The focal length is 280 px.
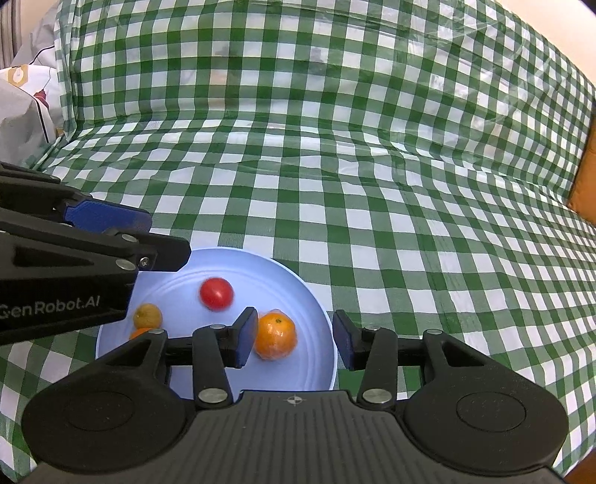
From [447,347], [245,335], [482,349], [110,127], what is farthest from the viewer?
[110,127]

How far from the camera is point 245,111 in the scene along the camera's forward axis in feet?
1.60

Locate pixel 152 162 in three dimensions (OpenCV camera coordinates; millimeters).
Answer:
(-220, -134, 378)

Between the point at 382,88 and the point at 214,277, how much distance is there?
463 millimetres

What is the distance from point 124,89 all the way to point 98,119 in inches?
3.69

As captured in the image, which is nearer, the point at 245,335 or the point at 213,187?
the point at 245,335

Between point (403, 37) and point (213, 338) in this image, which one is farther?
point (403, 37)

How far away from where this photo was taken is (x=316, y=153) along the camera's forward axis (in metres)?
0.43

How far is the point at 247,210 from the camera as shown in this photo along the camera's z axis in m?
0.33

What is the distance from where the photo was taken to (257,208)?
33.7 cm

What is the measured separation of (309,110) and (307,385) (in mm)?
474

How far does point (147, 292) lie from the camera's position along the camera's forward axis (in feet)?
0.76

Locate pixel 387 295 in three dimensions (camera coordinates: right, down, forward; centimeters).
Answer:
(9.8, 4.9, 28.2)

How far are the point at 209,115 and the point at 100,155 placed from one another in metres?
0.22

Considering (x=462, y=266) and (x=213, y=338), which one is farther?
(x=462, y=266)

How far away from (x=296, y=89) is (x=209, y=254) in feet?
1.23

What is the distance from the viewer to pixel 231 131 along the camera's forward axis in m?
0.45

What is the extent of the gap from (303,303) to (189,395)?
12.5cm

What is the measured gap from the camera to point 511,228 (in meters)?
0.40

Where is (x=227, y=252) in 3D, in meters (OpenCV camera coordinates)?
(-0.064, 0.003, 0.261)

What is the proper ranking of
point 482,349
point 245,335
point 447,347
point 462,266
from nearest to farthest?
point 447,347
point 245,335
point 482,349
point 462,266

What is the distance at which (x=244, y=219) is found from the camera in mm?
321

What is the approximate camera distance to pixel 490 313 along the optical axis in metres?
0.27
